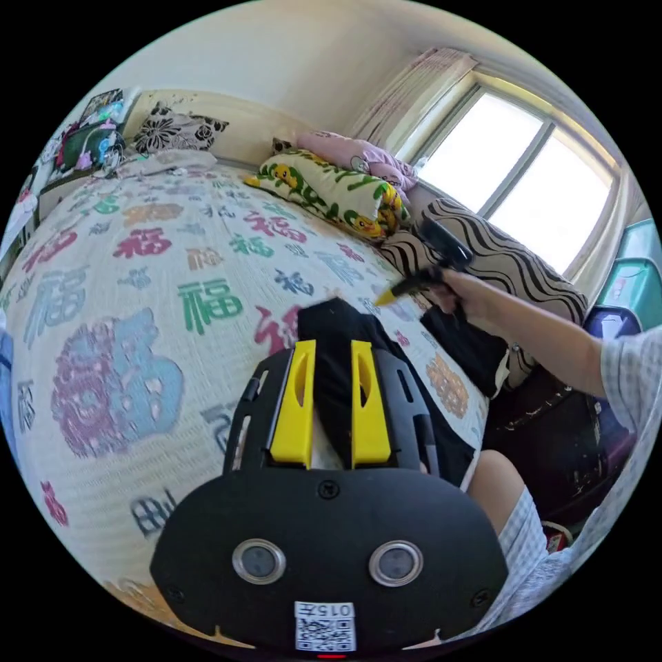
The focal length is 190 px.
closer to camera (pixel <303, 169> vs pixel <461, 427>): pixel <461, 427>
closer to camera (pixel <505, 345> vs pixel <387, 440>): pixel <387, 440>
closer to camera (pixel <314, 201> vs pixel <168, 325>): pixel <168, 325>
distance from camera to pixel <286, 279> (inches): 13.6
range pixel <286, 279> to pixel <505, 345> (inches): 32.7
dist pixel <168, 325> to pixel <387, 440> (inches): 10.0
